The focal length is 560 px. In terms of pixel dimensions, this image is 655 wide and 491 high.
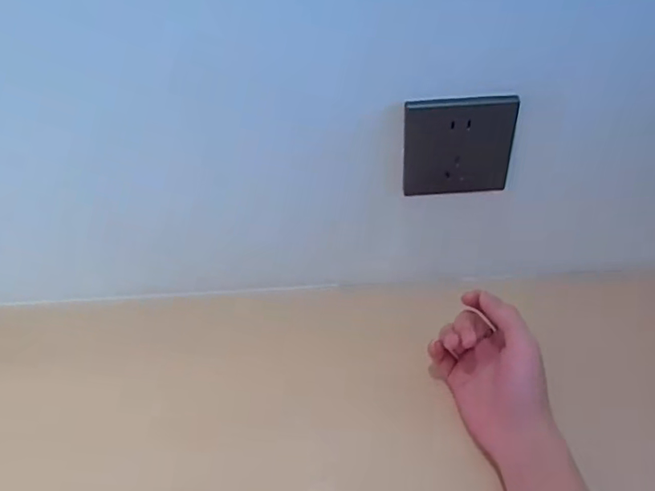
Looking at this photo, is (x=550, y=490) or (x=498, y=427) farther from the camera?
(x=498, y=427)

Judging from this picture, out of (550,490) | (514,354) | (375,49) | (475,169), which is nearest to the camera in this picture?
(550,490)

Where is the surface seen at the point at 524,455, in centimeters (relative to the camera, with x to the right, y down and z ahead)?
(13.6, 14.4, 37.7)

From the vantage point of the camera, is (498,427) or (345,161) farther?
(345,161)

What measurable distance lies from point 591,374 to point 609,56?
0.51 metres

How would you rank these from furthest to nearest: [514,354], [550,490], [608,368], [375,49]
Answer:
[375,49]
[608,368]
[514,354]
[550,490]

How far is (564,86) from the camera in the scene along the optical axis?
803 mm

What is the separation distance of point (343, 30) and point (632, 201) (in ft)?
1.55

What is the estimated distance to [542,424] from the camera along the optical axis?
377 mm

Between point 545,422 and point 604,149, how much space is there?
0.56 metres

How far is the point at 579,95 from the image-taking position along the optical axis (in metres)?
0.80

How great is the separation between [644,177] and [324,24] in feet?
1.62

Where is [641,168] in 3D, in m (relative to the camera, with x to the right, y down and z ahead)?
(0.448, -0.109, 0.771)

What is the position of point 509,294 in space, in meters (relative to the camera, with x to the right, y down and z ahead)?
(0.181, 0.049, 0.545)

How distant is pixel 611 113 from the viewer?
0.78m

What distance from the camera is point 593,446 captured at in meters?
0.50

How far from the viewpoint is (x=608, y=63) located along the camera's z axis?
77.9cm

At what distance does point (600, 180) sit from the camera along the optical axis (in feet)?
2.66

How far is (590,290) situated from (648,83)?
411 millimetres

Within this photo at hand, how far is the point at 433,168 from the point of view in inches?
17.62

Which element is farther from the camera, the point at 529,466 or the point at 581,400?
the point at 581,400

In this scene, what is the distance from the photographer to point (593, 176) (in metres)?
0.82

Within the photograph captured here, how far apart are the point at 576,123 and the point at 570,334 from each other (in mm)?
408
